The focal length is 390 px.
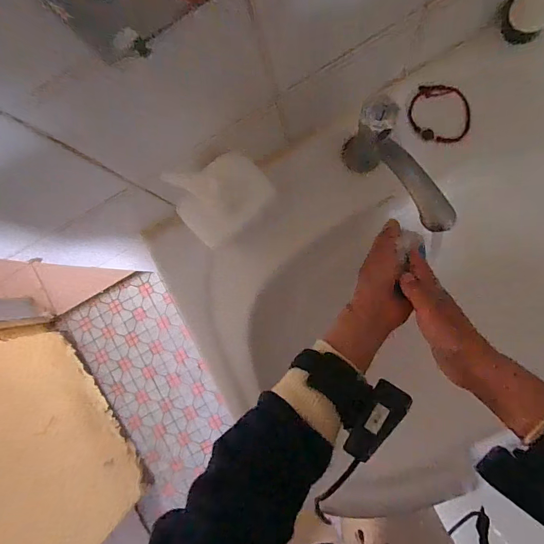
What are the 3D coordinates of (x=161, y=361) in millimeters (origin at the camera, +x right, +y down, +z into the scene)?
(-358, 291, 1277)

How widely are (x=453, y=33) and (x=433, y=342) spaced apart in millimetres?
347

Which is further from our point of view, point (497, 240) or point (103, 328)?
point (103, 328)

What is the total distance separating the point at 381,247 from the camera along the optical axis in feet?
1.34

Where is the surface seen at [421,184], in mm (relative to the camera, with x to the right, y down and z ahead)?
(135, -79, 356)

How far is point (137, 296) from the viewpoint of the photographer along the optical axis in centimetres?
129.6

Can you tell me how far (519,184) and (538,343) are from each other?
0.20 metres

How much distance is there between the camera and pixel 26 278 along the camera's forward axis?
1.34m

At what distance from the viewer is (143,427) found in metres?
1.25

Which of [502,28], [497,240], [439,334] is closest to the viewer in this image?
[439,334]

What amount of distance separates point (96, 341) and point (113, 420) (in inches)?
10.20

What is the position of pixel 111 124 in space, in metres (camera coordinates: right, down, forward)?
(-0.162, -0.150, 0.398)

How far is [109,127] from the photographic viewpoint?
0.40 metres

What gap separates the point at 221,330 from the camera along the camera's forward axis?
46.9 cm

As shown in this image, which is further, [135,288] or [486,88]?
[135,288]

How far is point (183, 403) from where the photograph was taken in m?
1.26

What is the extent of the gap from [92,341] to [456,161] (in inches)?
47.73

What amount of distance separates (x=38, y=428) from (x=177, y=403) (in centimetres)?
38.4

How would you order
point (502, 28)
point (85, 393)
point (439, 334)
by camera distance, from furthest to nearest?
point (85, 393)
point (502, 28)
point (439, 334)

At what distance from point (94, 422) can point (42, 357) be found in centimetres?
25.1

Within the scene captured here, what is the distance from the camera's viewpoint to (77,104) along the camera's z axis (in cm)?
35.9

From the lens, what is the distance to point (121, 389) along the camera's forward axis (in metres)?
1.28

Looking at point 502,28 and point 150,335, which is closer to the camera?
point 502,28
